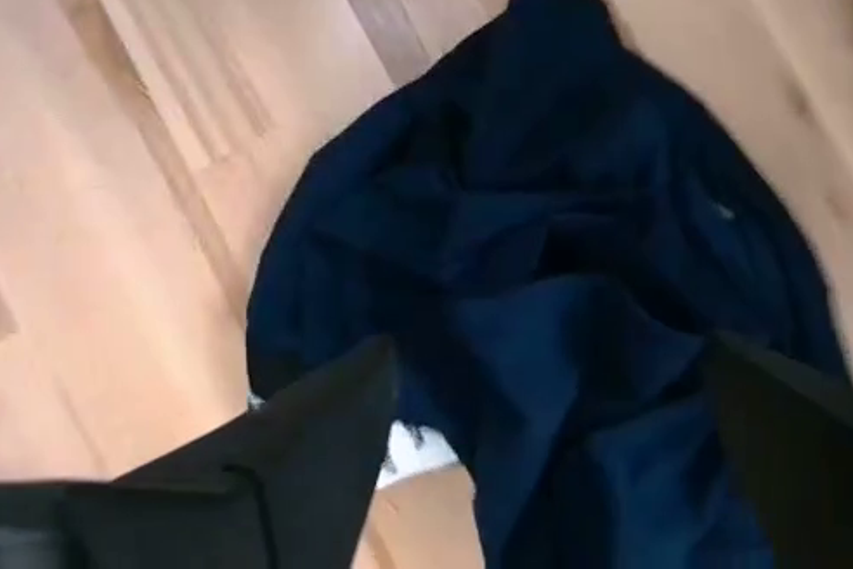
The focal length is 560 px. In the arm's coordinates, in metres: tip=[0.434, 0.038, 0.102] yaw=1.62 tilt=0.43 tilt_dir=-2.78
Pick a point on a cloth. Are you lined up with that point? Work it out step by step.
Cloth: at (531, 257)
Spot straight below the gripper: (564, 336)
Gap right in the picture ≈ -0.009 m
Gap up in the picture ≈ 0.020 m
Picture right, in the arm's axes = (cos(yaw), sin(yaw)) = (cos(1.62), sin(1.62)) = (-0.049, 0.999)
Picture up, in the arm's axes = (-sin(yaw), cos(yaw)) = (-0.999, -0.049)
Move = gap right × picture right + gap up × picture up = -0.009 × (-0.049, 0.999) + 0.020 × (-0.999, -0.049) = (-0.020, -0.010) m
Goal = tip + move = (0.434, 0.038) + (-0.020, -0.010) = (0.414, 0.028) m
Distance to move = √((-0.020)² + (-0.010)²) = 0.022 m
Lined up (within 0.02 m)? 0.022 ≥ 0.02, so no
